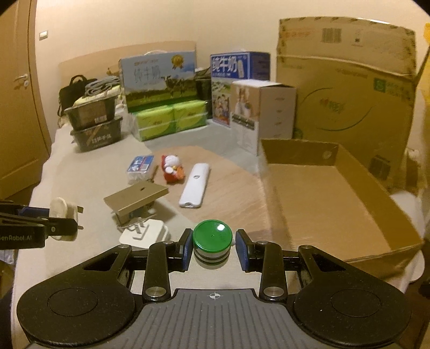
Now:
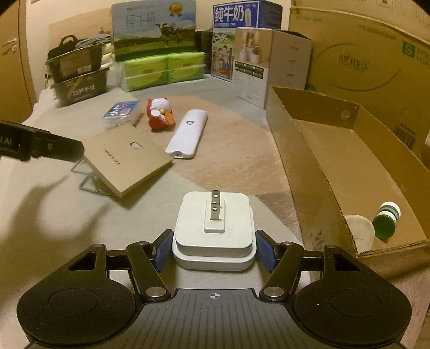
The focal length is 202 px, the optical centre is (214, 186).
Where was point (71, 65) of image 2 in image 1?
[89, 115]
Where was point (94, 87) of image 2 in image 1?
[111, 136]
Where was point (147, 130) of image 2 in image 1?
[163, 183]
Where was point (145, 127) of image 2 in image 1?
[161, 179]
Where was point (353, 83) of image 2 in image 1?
[333, 124]
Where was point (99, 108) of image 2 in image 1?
[118, 158]
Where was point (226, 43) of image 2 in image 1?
[224, 92]
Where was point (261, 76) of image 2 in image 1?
[253, 128]
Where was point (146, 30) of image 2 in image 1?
[152, 83]
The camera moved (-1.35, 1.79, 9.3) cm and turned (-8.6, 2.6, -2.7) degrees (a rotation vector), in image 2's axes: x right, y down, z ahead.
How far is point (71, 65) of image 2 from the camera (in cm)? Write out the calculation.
In image 1: (89, 115)
Lens distortion: too large to triangulate
Estimated depth ≈ 39.9 cm
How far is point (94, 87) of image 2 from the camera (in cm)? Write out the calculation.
In image 1: (111, 136)
Lens distortion: too large to triangulate
Estimated depth ≈ 48.5 cm
